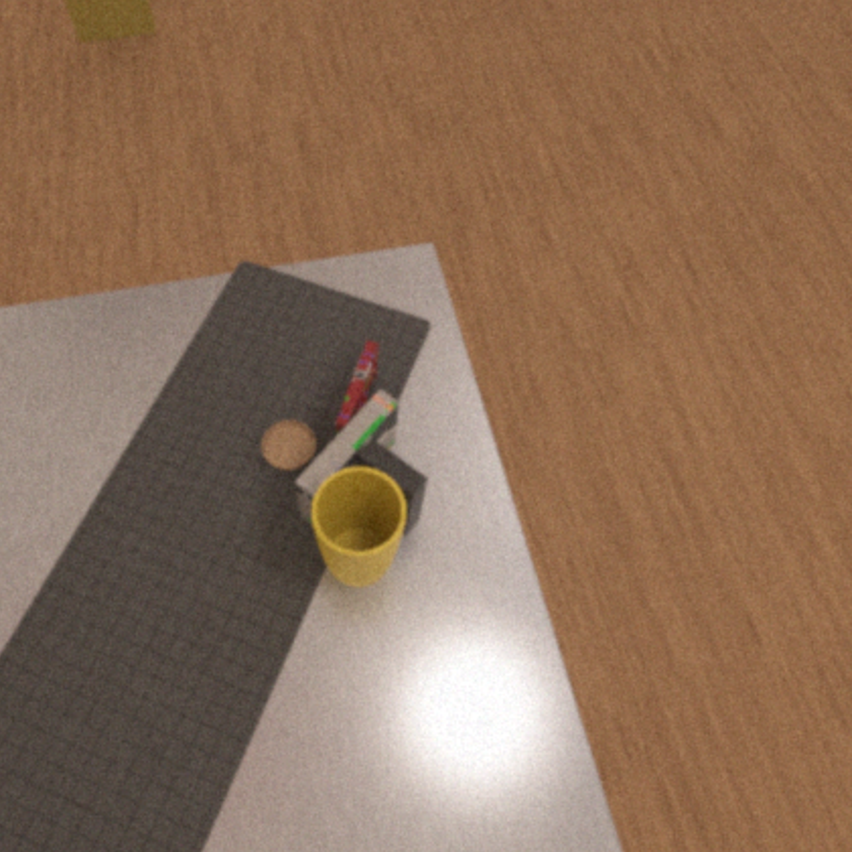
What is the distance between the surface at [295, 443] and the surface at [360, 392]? 9.8 cm
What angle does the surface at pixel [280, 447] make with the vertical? 90°
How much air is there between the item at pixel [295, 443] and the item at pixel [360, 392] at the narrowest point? 2.2 cm
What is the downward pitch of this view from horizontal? 62°
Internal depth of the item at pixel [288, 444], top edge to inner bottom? 0.8 cm
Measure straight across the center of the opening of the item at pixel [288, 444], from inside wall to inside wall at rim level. 5.3 cm
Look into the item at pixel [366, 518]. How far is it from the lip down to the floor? 11.9 cm
